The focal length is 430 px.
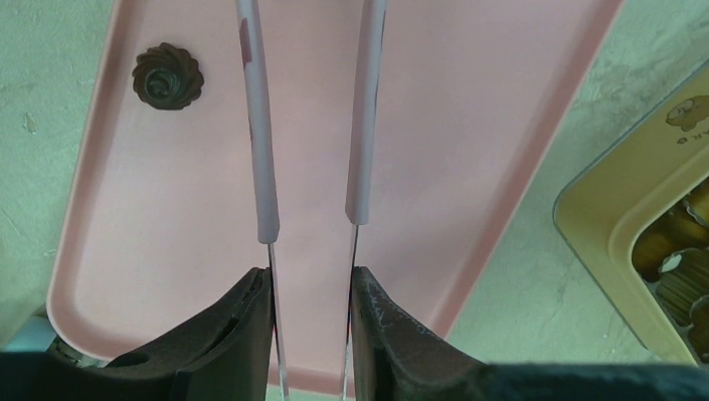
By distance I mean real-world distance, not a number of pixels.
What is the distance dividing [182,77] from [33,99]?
0.069 m

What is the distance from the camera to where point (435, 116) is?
0.231m

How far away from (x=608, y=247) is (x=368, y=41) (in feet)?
0.540

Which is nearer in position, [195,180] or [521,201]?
[195,180]

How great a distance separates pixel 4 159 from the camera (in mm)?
188

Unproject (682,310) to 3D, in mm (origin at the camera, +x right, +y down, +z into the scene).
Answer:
(196, 66, 264)

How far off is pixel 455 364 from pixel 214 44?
6.89 inches

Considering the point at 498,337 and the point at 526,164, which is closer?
the point at 526,164

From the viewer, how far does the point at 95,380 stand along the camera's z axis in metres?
0.038

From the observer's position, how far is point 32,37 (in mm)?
175

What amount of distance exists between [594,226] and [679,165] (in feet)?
0.163

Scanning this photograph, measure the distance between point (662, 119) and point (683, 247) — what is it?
0.074 m

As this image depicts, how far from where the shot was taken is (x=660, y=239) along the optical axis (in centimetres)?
25.6

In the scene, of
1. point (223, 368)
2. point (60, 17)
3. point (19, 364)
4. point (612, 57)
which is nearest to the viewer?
point (19, 364)

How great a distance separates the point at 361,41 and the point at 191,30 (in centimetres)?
7.7

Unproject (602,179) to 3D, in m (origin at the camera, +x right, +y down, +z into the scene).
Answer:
(0.144, -0.012, 0.256)

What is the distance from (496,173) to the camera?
0.253 m

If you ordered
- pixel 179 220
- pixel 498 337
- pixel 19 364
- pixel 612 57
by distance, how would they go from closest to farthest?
pixel 19 364 → pixel 179 220 → pixel 612 57 → pixel 498 337

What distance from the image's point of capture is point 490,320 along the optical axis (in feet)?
0.959

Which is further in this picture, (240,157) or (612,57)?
(612,57)

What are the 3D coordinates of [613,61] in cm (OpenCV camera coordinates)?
(14.5, -7.8, 24.7)

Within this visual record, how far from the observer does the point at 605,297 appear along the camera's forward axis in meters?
0.311

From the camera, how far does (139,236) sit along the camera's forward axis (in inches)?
8.42
